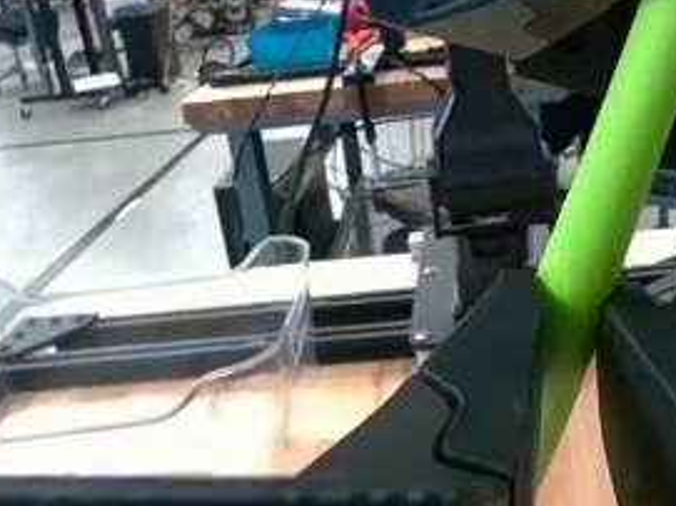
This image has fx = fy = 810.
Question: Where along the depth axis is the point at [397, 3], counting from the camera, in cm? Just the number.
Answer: 13

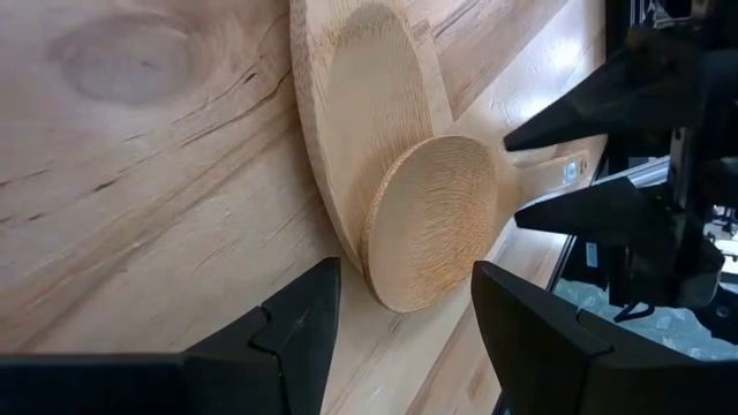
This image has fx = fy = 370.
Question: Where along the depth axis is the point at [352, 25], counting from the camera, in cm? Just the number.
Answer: 9

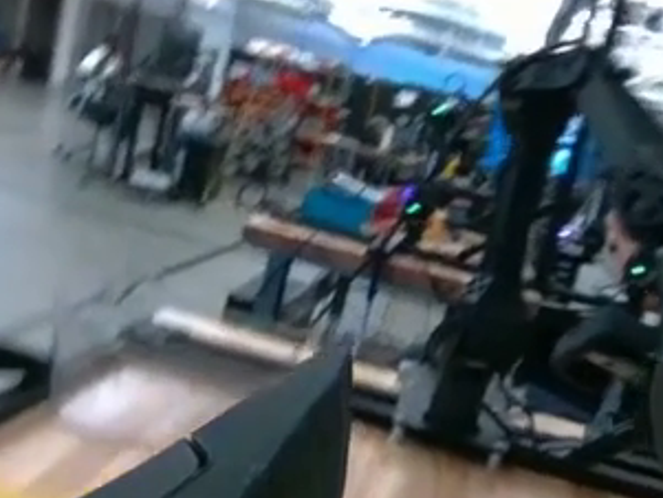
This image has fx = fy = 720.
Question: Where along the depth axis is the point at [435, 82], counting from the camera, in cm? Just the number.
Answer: 497

